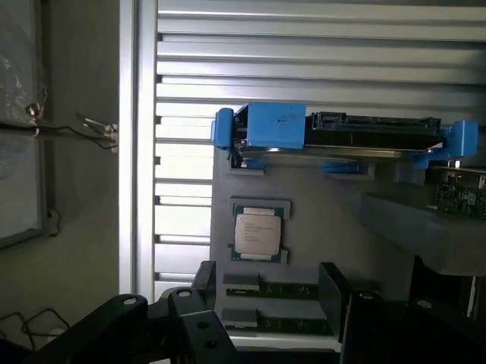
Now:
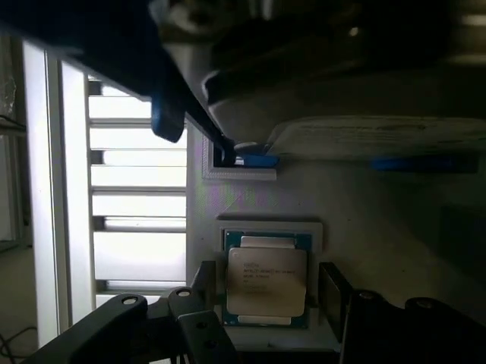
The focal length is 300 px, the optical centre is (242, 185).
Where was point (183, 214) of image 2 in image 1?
[210, 195]
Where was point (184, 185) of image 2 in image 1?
[211, 178]
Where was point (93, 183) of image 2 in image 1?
[156, 176]
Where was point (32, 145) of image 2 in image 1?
[121, 152]
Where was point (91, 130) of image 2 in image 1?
[156, 144]
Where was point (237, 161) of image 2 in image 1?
[242, 165]
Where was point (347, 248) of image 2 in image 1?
[305, 217]
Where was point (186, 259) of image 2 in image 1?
[211, 222]
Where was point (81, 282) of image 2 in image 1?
[146, 236]
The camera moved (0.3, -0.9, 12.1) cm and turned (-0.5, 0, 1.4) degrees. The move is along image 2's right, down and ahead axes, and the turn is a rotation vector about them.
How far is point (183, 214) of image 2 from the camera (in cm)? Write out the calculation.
In image 1: (210, 195)
Lens distortion: small
Without the rotation = (210, 195) rotated by (0.5, 0, -1.4) degrees = (210, 193)
Parallax in x = 210 - 183 = 27 px
Pixels from centre = 210 - 242 = -32 px
Depth = (focal length × move right - pixels from centre × move ahead) / parallax = (300 × 0.3 - (-32) × 12.1) / 27 = (90 - (-387.2)) / 27 = 477.2 / 27 = 17.7 cm
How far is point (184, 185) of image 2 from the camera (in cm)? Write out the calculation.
In image 1: (211, 178)
Lens distortion: small
Without the rotation = (211, 178) rotated by (0.5, 0, -1.4) degrees = (211, 176)
Parallax in x = 211 - 184 = 27 px
Pixels from centre = 211 - 242 = -31 px
Depth = (focal length × move right - pixels from centre × move ahead) / parallax = (300 × 0.3 - (-31) × 12.1) / 27 = (90 - (-375.1)) / 27 = 465.1 / 27 = 17.2 cm
